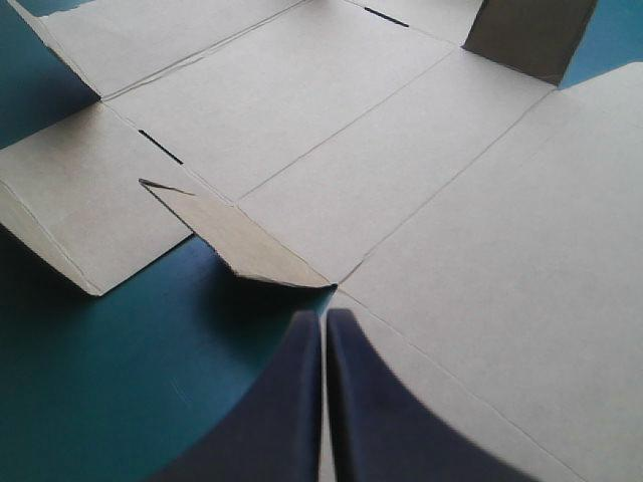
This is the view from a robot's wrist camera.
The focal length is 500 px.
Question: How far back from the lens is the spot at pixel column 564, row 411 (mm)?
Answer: 254 mm

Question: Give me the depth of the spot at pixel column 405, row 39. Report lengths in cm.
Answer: 49.3 cm

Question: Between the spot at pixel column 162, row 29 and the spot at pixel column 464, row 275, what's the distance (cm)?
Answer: 40.4 cm

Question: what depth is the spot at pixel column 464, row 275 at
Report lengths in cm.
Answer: 30.9 cm

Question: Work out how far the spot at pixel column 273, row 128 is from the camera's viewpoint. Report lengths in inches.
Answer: 16.2 in

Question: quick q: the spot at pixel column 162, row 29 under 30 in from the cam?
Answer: Yes

